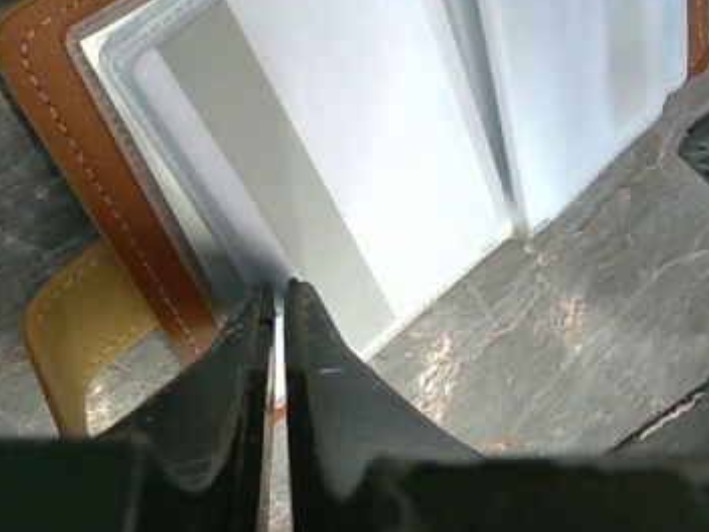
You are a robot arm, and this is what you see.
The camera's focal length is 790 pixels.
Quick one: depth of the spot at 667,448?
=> I'd estimate 33.2 centimetres.
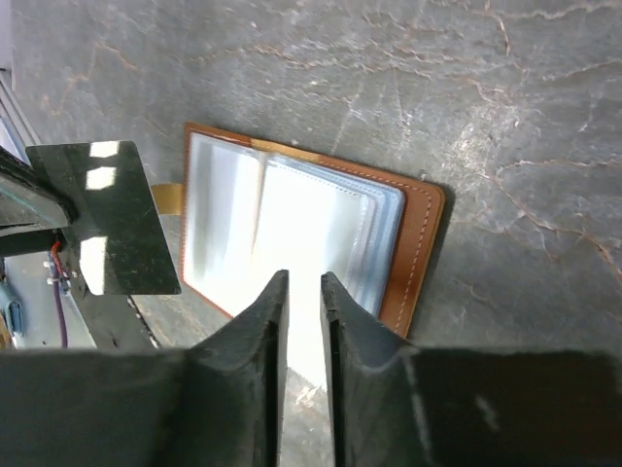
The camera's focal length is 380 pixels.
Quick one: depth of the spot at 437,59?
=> I'd estimate 12.7 centimetres.
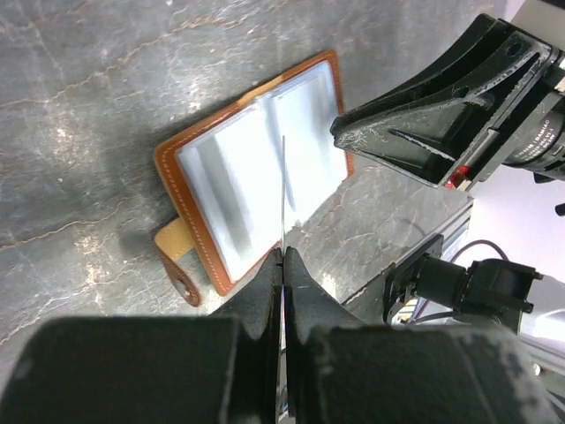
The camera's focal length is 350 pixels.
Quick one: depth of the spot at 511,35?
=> I'd estimate 19.6 centimetres.
